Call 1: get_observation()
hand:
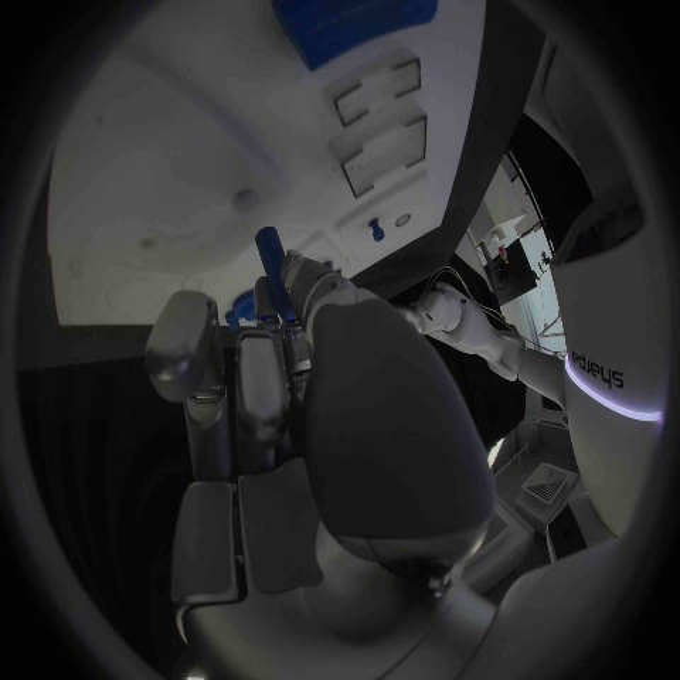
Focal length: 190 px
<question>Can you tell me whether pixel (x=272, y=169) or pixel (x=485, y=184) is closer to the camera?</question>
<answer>pixel (x=272, y=169)</answer>
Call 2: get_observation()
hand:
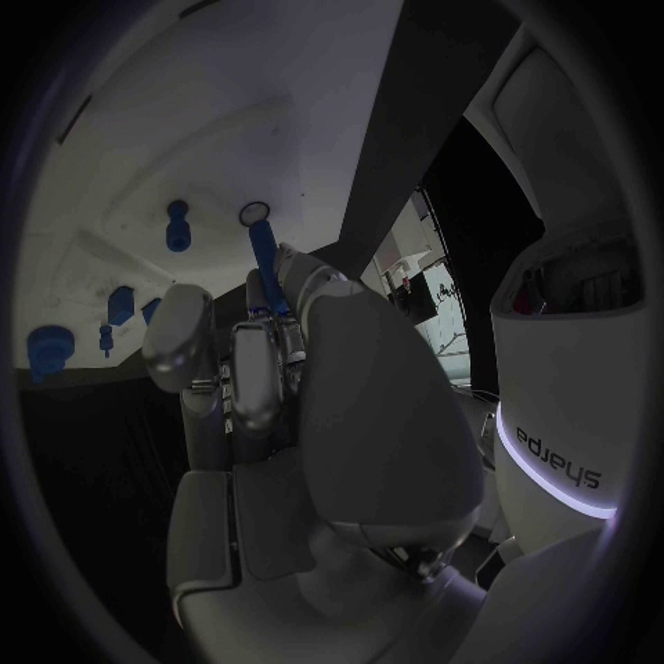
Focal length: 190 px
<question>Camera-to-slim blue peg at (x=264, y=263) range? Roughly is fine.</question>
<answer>13 cm</answer>
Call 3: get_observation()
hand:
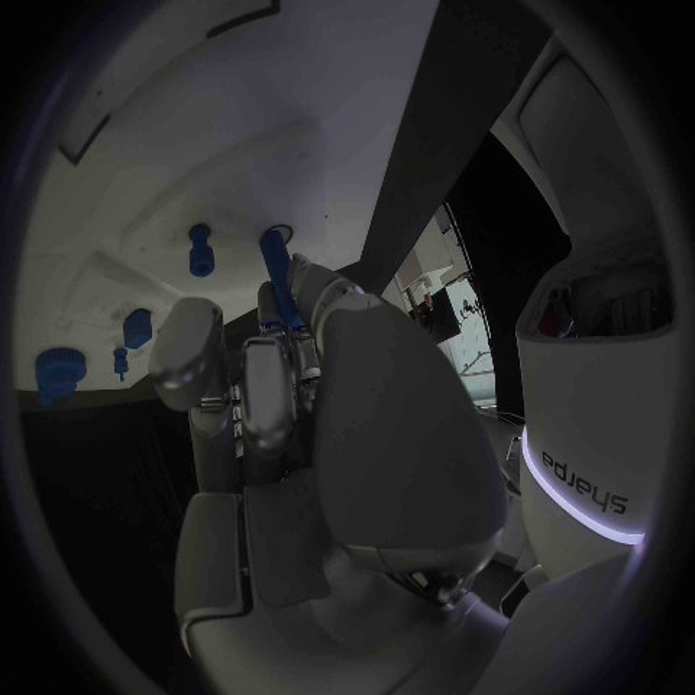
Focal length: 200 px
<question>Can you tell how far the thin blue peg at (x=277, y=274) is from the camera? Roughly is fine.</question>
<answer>13 cm</answer>
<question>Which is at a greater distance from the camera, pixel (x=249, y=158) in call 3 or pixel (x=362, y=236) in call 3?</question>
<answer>pixel (x=362, y=236) in call 3</answer>
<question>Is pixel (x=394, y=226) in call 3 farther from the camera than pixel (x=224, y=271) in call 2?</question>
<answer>yes</answer>
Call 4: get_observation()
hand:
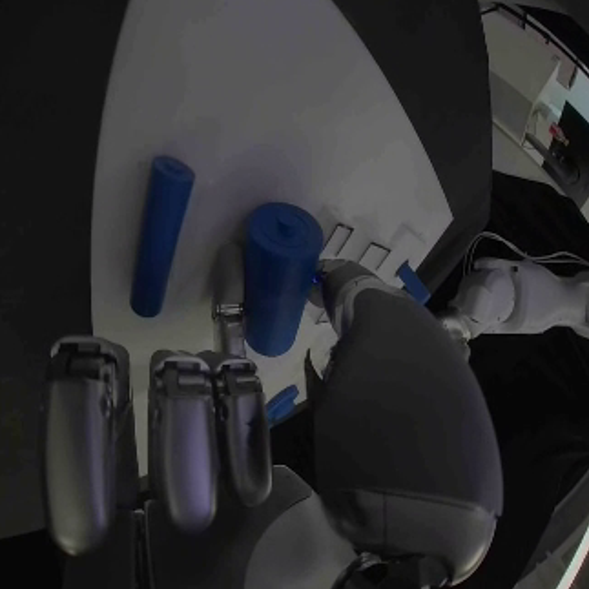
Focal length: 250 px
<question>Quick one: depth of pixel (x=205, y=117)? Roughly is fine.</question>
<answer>7 cm</answer>
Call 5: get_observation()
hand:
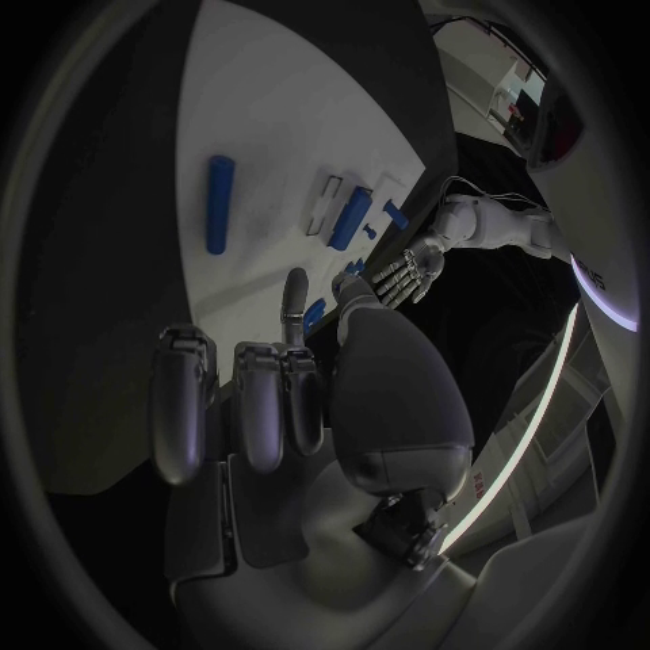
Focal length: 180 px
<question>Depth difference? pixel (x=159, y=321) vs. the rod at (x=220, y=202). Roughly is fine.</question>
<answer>3 cm</answer>
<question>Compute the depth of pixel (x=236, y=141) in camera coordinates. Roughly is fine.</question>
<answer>7 cm</answer>
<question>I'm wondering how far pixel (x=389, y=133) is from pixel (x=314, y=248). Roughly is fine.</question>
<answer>14 cm</answer>
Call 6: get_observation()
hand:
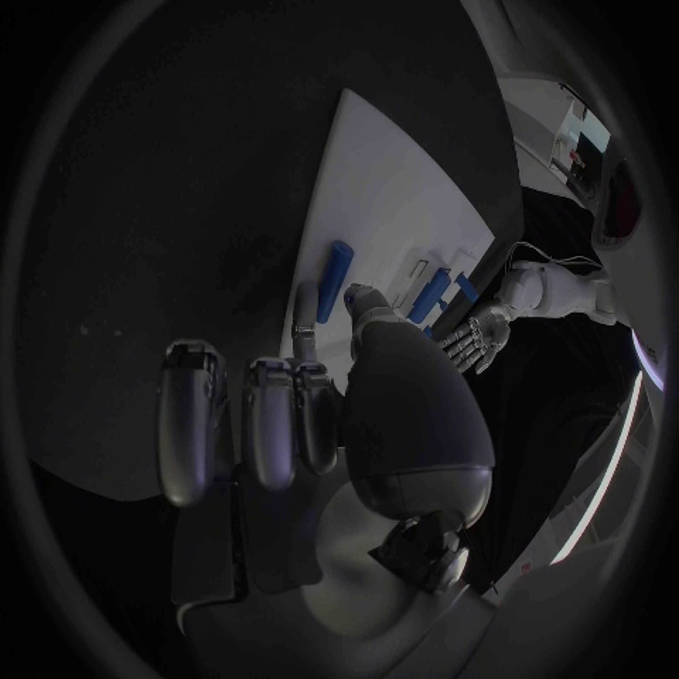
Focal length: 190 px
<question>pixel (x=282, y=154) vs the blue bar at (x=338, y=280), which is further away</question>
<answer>the blue bar at (x=338, y=280)</answer>
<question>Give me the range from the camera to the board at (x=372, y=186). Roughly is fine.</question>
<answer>10 cm</answer>
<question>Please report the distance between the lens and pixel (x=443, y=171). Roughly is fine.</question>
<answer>11 cm</answer>
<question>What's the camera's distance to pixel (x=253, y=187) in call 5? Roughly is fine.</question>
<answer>10 cm</answer>
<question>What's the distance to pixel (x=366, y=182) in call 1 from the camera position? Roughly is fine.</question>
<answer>13 cm</answer>
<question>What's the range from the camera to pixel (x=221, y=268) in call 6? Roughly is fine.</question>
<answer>9 cm</answer>
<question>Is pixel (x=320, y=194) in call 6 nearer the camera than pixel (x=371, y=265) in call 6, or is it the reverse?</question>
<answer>pixel (x=320, y=194) in call 6</answer>
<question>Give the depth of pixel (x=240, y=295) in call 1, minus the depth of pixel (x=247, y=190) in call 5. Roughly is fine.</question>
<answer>12 cm</answer>
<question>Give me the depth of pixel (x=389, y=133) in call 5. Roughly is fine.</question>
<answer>14 cm</answer>
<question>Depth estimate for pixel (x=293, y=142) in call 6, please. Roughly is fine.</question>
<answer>7 cm</answer>
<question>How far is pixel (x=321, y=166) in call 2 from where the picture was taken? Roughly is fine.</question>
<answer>10 cm</answer>
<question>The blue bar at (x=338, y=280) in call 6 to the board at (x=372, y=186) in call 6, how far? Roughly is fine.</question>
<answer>5 cm</answer>
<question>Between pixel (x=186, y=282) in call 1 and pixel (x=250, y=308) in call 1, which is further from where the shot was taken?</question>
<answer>pixel (x=250, y=308) in call 1</answer>
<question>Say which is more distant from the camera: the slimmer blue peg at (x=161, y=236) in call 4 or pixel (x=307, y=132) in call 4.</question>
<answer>pixel (x=307, y=132) in call 4</answer>
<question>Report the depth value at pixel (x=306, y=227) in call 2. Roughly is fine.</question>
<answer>16 cm</answer>
